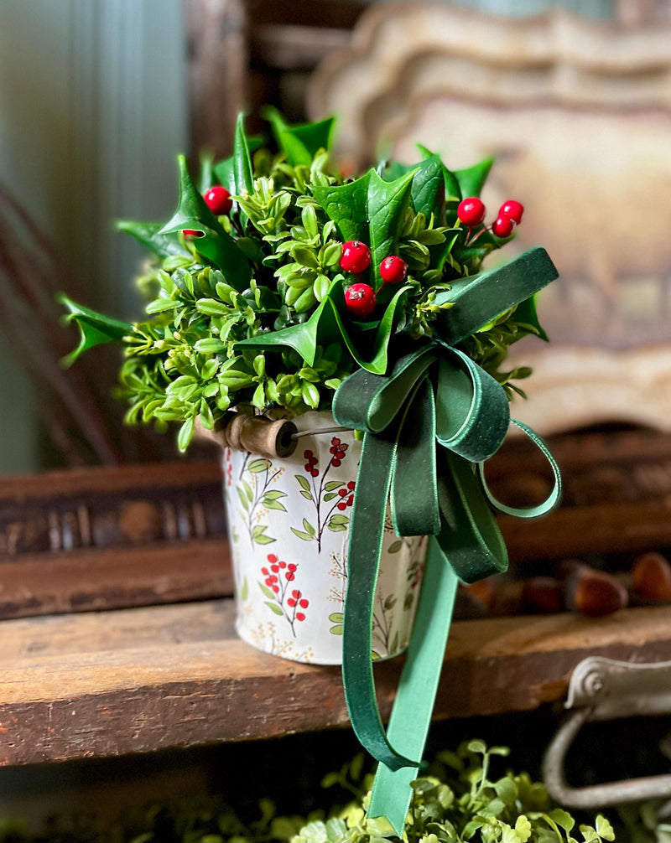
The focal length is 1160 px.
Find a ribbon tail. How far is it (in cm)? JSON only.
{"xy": [366, 597], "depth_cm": 54.7}
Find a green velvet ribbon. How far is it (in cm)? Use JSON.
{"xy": [431, 503], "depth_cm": 53.4}
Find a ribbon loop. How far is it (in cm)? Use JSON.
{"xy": [549, 499], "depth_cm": 55.0}
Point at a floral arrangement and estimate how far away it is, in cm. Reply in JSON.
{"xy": [361, 358], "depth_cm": 55.8}
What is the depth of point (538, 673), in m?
0.644
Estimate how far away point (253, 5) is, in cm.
77.7
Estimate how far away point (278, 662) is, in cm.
61.3
